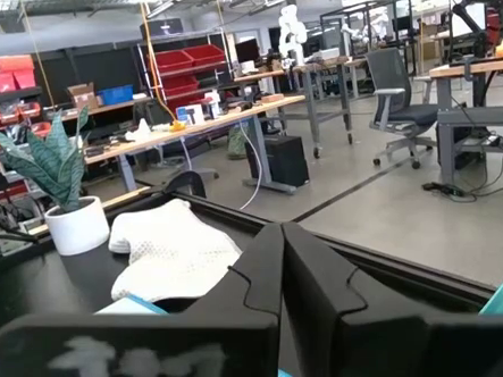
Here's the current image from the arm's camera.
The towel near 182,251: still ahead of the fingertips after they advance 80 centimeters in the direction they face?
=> Nope
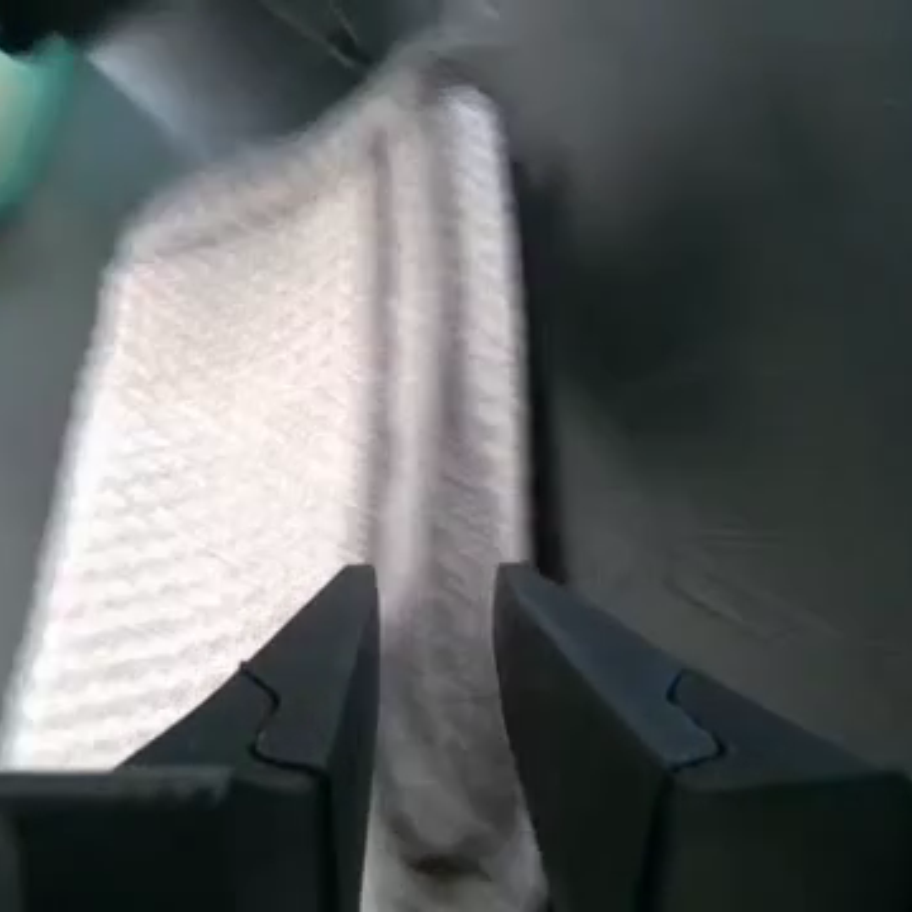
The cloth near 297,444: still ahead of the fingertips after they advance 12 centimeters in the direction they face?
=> Nope
